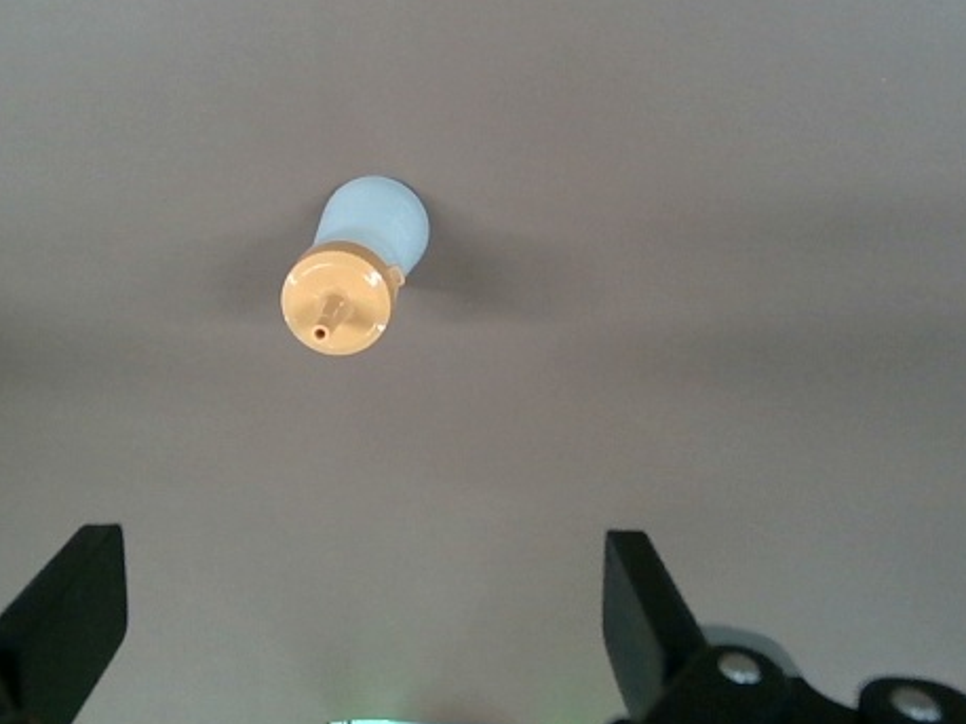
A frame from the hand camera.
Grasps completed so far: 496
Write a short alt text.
A light blue bottle with a yellow-orange nozzle cap stands on a plain grey surface in front of a black gripper.
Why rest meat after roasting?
Resting lets the juices settle back through the meat, so less runs out when it is cut.
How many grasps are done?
496 grasps.
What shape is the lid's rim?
Round, like a circle.
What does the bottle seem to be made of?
It seems to be made of plastic.
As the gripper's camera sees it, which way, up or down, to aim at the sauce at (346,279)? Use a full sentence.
In the wrist camera image, pointing straight at the sauce at (346,279) requires the gripper to move up.
